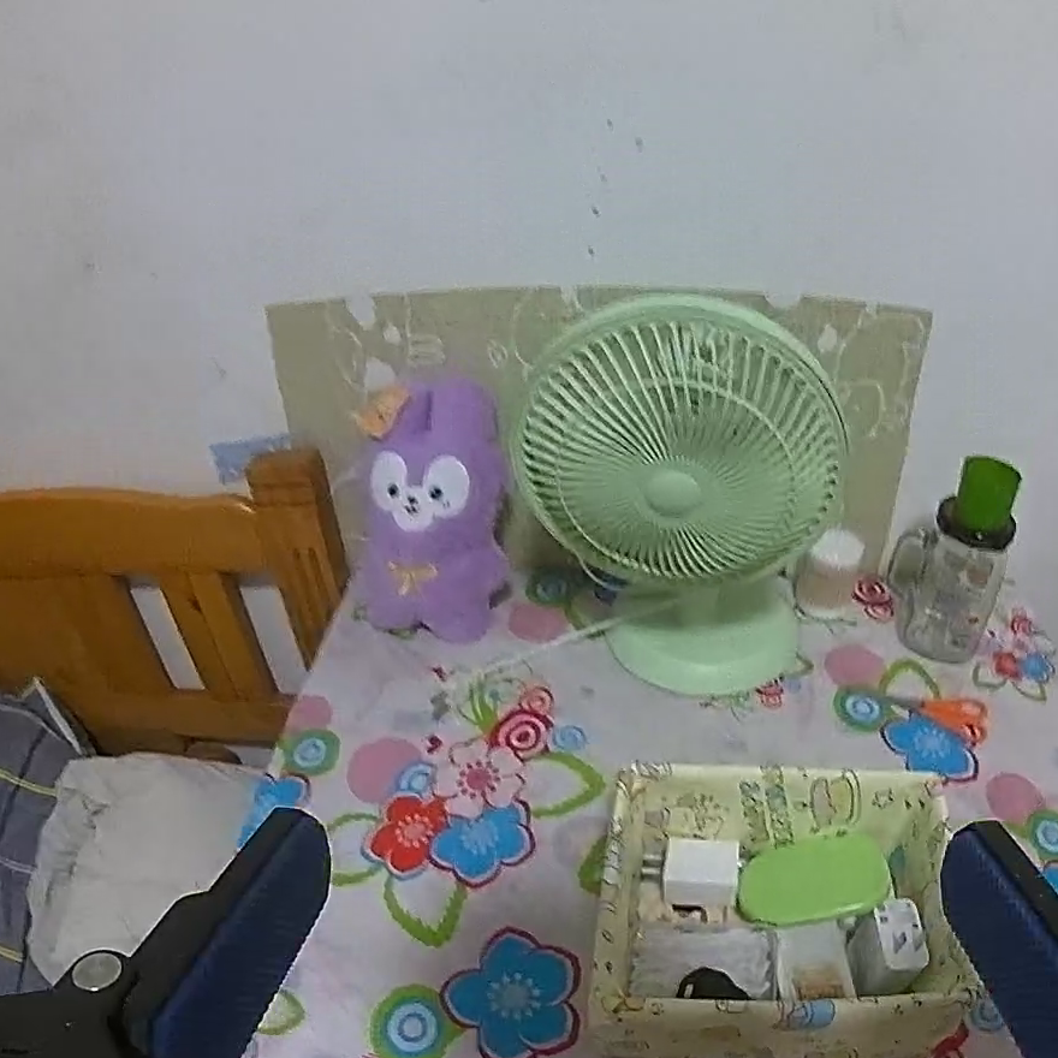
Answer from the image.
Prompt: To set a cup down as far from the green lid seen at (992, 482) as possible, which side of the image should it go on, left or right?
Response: left

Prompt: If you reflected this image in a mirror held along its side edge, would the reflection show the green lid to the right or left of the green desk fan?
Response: left

